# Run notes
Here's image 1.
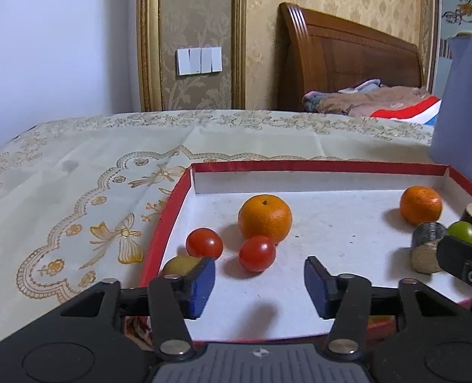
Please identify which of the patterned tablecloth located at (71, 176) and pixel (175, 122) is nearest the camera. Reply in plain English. Closer: the patterned tablecloth located at (71, 176)
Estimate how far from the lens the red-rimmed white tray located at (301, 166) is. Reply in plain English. 28.9cm.
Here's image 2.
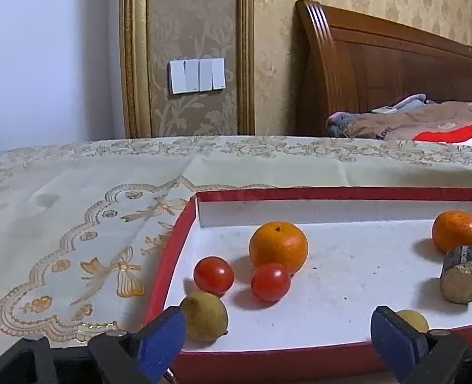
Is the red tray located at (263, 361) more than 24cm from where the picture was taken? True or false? False.
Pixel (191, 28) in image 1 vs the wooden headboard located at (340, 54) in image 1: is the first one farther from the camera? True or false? False.
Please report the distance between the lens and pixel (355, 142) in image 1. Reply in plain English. Looks like 44.5cm.
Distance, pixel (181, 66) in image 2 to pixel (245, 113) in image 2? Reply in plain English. About 26.6cm apart.
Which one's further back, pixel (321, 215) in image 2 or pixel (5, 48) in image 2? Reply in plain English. Pixel (5, 48) in image 2 is more distant.
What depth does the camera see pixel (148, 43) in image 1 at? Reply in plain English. It's about 75.8cm away.
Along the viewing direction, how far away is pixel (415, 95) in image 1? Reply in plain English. About 142.5cm.
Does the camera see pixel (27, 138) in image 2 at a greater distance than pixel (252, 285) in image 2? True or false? True.
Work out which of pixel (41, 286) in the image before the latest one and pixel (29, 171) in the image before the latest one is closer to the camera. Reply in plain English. I'd say pixel (41, 286) in the image before the latest one.
